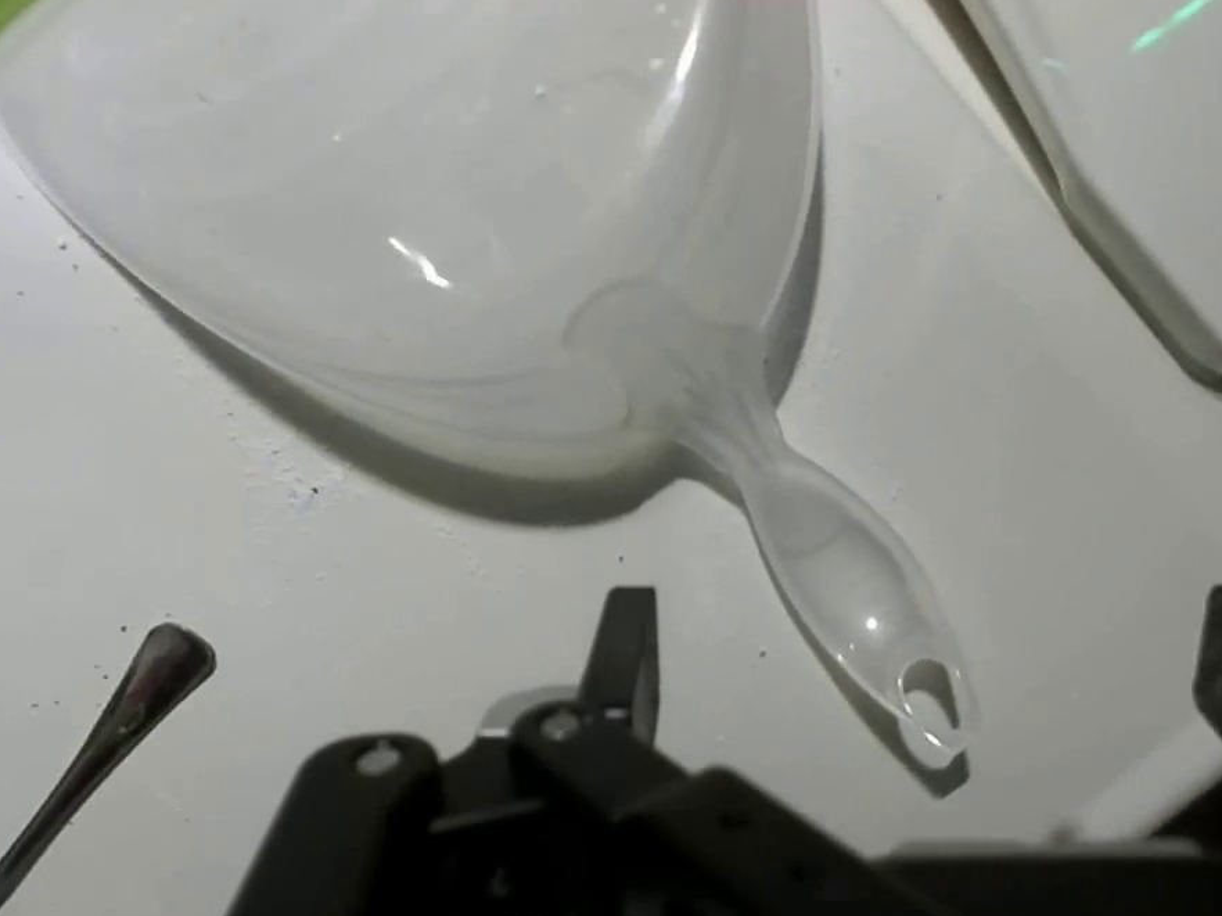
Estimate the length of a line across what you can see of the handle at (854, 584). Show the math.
Actual size: about 12.9 cm
Edge pixels: (716, 399), (970, 739)
Size in pixels = sqrt((970 - 716)^2 + (739 - 399)^2) = 424 px
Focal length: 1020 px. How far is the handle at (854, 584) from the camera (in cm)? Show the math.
Distance = focal length * actual size / size in pixels = 1020 * 12.9 / 424 = 31.0 cm
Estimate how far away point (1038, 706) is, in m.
0.309
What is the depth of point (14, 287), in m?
0.278
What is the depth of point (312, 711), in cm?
30.9
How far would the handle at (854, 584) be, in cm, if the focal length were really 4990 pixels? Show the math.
Distance = focal length * actual size / size in pixels = 4990 * 12.9 / 424 = 151.8 cm
